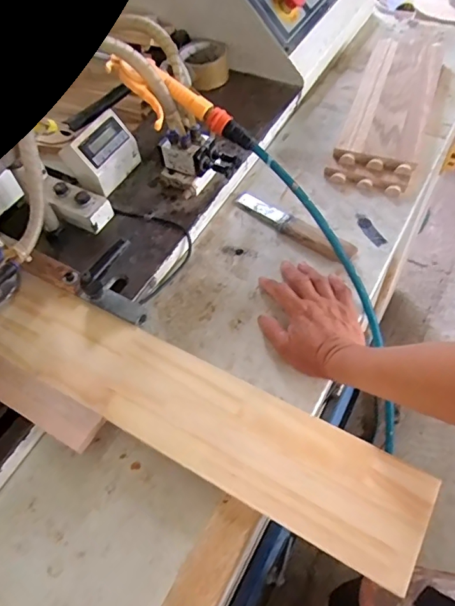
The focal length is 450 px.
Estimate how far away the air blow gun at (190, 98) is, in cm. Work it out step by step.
Opposite edges: (112, 56), (250, 150)
Actual span ≈ 19.9 cm
Apparent span = √((250 − 112)² + (150 − 56)²) = 167 px
Distance from the camera = focal length × actual span ÷ apparent span = 450 × 19.9 ÷ 167 = 53.6 cm
